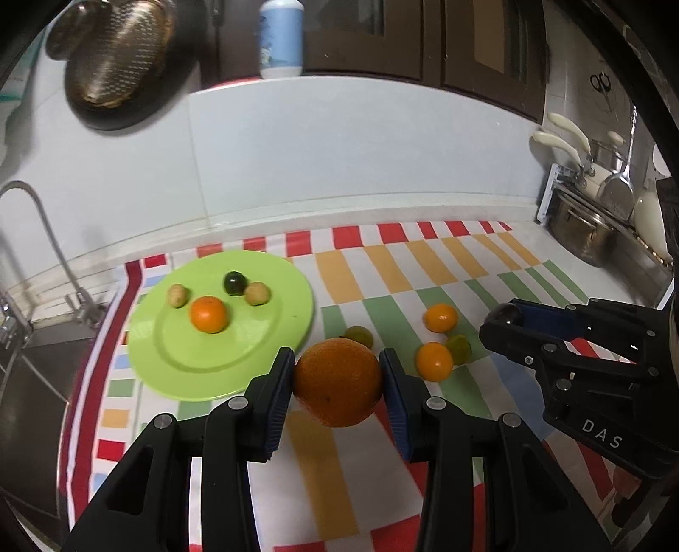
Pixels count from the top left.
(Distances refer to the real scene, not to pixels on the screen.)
Give me the direct distance from pixel x=307, y=77 to pixel x=443, y=437. Roughly is fine. Tell me briefly.
Around 375 mm, point to point.
Is pixel x=443, y=437 more than 80 mm from where the picture was taken? Reply YES or NO.
NO.
How far does the camera sit from pixel x=271, y=258? Roughly is fine. Tell me briefly.
I'd say 327 mm.
Tell me which of pixel x=307, y=77 and pixel x=368, y=497 sits nearer to the lens. Tell me briefly.
Pixel x=368, y=497 is in front.
Find the depth of pixel x=497, y=364. Roughly is fine. Tell me briefly.
I'd estimate 221 mm.
Please tell me whether pixel x=414, y=252 or pixel x=551, y=199 is farther from the camera. Tell me briefly.
Pixel x=551, y=199.
